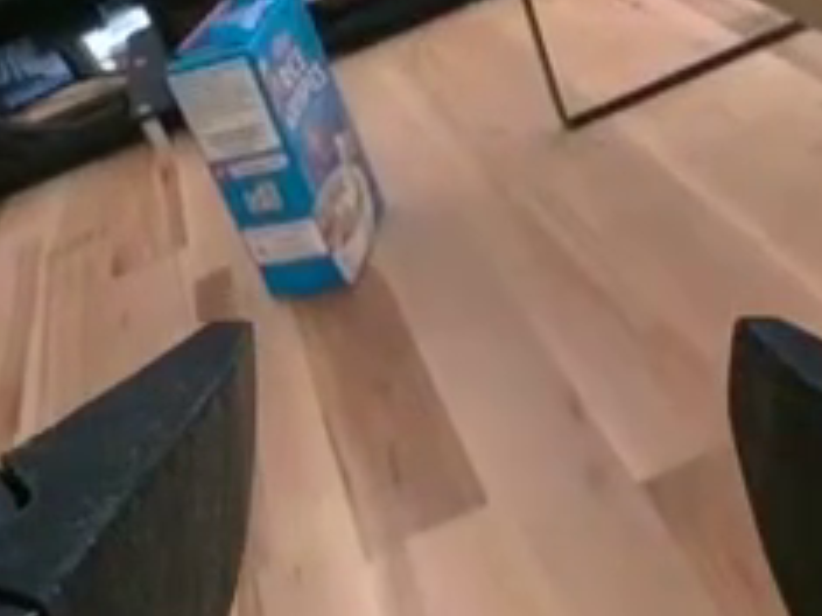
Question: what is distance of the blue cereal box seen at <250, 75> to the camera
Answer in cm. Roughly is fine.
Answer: about 47 cm

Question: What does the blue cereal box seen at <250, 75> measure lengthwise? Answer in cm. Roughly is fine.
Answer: about 13 cm

